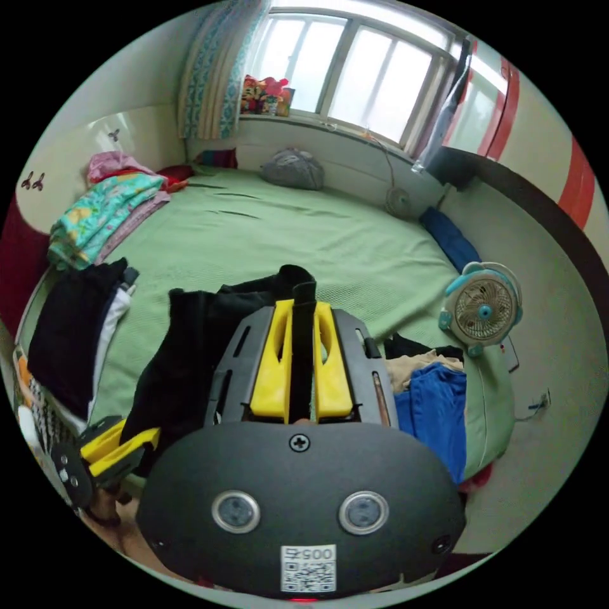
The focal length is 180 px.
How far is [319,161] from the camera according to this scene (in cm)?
98.1

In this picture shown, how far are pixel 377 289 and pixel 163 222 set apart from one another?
33.88 inches

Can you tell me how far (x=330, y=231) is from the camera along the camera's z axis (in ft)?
2.32

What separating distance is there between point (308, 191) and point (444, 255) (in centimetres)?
96.6

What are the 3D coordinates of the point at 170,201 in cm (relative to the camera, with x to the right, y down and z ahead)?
(-67.9, -54.3, 64.3)

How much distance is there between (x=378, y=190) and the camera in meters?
1.09

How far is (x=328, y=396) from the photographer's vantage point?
0.213ft

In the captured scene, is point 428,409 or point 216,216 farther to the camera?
point 216,216

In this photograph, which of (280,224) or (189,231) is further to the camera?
(280,224)

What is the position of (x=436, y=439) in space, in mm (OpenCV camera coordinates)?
(277, 275, 247)

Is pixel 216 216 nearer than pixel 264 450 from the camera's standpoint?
No

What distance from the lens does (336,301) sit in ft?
1.52

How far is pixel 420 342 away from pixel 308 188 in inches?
42.61

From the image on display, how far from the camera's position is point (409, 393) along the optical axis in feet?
0.98

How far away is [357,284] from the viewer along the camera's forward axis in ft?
1.70

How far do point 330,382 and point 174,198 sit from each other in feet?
3.55

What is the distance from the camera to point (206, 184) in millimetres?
789

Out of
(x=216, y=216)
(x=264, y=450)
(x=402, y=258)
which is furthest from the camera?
(x=402, y=258)

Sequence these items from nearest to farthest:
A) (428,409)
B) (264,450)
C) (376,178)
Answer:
(264,450) < (428,409) < (376,178)

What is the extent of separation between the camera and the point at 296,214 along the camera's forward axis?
747 mm

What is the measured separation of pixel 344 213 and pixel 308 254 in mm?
501

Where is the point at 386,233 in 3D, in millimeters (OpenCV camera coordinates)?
(429, -404, 837)

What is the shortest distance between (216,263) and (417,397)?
589 mm
